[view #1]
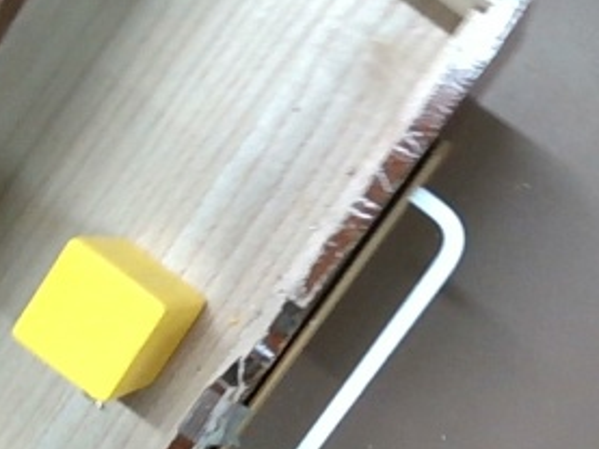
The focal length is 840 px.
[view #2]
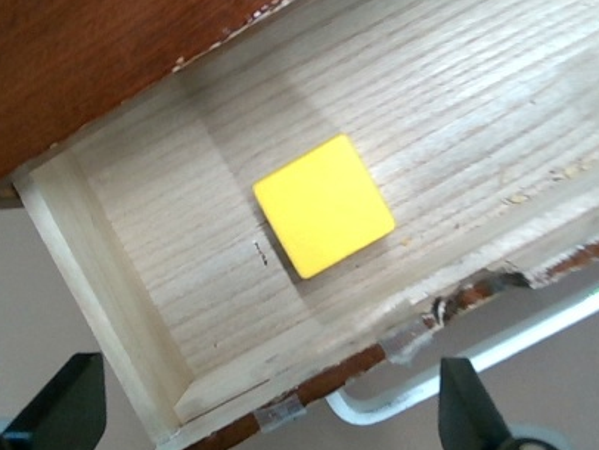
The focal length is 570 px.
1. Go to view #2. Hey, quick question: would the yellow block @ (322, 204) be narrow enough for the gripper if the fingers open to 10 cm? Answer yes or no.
Yes
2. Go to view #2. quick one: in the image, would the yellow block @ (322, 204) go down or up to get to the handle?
down
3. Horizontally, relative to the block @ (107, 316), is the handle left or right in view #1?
right
